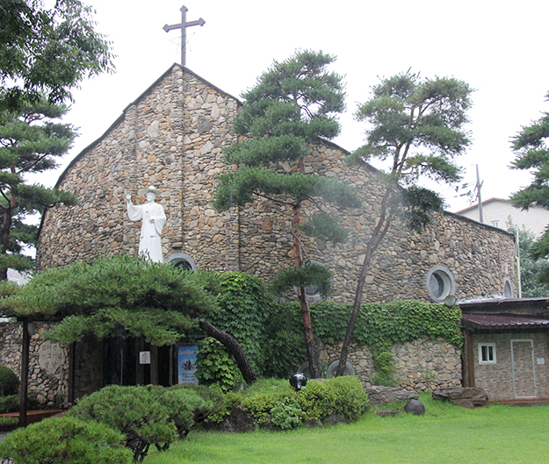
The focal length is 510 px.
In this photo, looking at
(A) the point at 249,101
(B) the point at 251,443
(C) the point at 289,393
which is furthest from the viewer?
(A) the point at 249,101

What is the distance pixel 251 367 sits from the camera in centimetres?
1130

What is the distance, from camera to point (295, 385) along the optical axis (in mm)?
10375

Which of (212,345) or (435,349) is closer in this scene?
(212,345)

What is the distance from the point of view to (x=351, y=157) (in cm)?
1398

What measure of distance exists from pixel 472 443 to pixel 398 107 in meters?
8.59

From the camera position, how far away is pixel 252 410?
9.79 m

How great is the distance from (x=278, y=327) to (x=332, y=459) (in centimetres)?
643

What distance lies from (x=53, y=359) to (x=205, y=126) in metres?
8.55

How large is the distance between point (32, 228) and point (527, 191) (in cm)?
1950

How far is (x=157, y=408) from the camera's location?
6414mm

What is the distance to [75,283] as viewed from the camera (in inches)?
333

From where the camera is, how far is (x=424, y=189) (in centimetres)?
1405

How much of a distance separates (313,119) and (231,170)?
3.20 metres

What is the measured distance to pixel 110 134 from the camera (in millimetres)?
17703

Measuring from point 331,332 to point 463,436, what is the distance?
5.04m

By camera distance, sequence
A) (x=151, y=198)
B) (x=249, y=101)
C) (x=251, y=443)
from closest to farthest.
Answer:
1. (x=251, y=443)
2. (x=151, y=198)
3. (x=249, y=101)

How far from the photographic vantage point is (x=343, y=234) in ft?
41.0

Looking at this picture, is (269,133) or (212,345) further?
(269,133)

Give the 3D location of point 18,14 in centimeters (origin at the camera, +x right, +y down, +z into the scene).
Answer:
(-366, -312, 726)

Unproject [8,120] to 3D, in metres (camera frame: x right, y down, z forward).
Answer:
(-8.99, -3.77, 17.16)

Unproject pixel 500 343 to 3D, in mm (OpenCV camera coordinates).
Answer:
(6394, 3160, 14383)
